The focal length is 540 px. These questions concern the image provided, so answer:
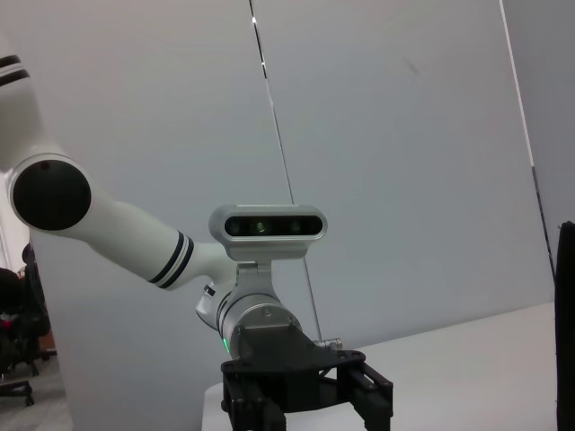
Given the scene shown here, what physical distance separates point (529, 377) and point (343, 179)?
398 mm

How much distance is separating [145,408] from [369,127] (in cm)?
56.1

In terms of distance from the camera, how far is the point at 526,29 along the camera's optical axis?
2.798ft

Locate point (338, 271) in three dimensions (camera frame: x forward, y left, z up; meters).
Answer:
(0.874, -0.072, -0.088)

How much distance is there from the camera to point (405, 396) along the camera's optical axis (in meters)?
0.629

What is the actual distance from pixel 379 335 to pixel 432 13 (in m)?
0.528

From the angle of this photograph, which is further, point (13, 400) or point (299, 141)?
point (13, 400)

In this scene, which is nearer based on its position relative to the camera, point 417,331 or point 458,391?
point 458,391

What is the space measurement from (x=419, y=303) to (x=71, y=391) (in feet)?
1.820

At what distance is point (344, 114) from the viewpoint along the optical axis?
873 mm

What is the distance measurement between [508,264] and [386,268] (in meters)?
0.206

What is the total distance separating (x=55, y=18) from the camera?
82.2cm

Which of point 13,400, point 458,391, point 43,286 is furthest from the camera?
point 13,400

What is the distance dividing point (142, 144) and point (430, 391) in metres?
0.540

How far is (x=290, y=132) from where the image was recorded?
86.3cm

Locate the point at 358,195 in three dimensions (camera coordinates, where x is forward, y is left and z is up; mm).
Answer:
(877, -106, 35)

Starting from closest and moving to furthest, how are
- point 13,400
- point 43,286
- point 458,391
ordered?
point 458,391 < point 43,286 < point 13,400

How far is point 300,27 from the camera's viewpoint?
865 mm

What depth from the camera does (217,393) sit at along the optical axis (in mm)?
780

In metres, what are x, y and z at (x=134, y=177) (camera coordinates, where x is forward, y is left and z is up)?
(0.836, 0.244, 0.061)

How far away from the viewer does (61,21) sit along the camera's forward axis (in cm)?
82.3

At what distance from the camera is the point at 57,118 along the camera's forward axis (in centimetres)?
82.2
